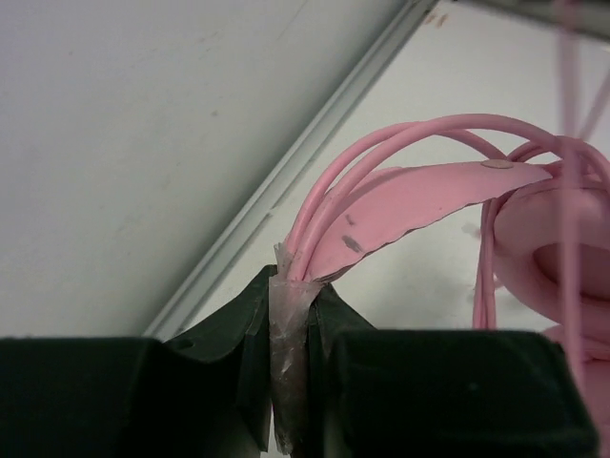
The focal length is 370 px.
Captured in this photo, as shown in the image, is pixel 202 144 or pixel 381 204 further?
pixel 202 144

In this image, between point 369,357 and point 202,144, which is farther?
point 202,144

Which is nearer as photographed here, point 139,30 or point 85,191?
point 139,30

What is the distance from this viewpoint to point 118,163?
389mm

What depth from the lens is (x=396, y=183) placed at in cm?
13.5

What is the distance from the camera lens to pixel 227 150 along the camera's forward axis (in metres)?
0.515

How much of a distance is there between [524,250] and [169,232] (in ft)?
1.452

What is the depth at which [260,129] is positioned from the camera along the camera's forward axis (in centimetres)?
54.8

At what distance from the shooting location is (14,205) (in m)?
0.325

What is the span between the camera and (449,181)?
0.137 m

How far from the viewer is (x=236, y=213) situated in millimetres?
608

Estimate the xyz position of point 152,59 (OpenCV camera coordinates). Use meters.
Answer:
(-0.151, -0.169, 0.357)

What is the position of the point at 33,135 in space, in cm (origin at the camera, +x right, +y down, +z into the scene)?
(-22.9, -8.3, 30.8)

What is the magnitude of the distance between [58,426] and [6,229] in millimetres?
392

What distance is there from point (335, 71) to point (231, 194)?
27.2cm

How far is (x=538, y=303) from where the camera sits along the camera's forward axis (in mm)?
180

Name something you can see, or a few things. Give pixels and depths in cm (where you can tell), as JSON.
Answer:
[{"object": "pink cable", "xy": [381, 153]}, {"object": "headband", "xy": [419, 196], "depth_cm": 13.3}]

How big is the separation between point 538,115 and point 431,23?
246mm
